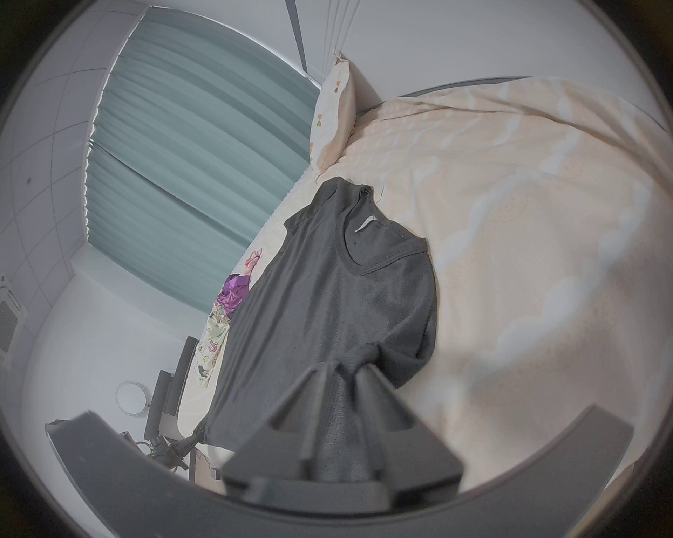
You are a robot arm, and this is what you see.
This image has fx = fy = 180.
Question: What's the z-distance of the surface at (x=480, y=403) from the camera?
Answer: 0.063 meters

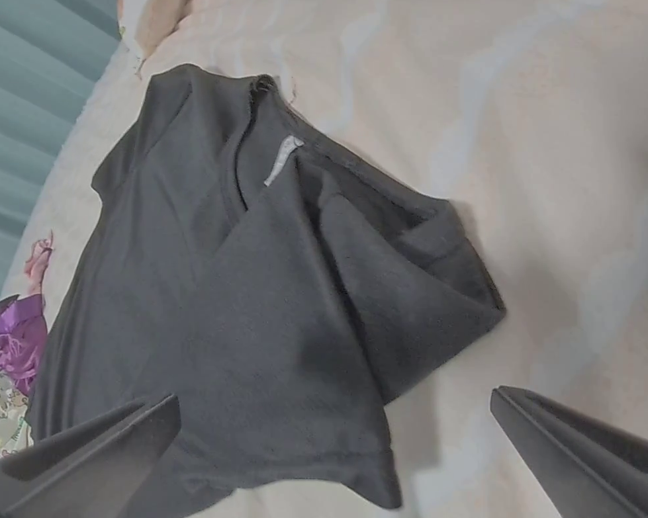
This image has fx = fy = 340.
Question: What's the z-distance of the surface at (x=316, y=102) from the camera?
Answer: 0.184 meters

